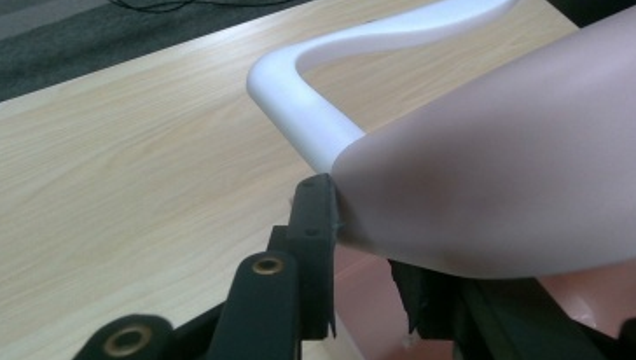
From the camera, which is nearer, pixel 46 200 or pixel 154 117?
pixel 46 200

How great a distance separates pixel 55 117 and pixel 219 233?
0.195m

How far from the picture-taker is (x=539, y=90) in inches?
2.21

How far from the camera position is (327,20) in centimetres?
45.0

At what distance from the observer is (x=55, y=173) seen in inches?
12.99

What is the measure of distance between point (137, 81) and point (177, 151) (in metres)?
0.095

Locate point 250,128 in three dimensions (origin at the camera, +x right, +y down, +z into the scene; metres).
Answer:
(-0.065, -0.050, 0.370)

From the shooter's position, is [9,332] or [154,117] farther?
[154,117]

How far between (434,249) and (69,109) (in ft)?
1.294

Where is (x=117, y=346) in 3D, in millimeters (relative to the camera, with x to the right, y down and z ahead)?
(-30, 25, 57)

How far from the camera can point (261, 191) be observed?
0.341 meters

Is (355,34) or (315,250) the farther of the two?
(355,34)

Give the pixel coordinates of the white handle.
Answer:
(322, 117)

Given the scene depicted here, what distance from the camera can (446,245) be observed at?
71 millimetres

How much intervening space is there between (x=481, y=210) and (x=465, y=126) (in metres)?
0.015

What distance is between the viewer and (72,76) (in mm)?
1152

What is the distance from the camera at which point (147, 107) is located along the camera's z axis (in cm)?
37.0

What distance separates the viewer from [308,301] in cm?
7.5
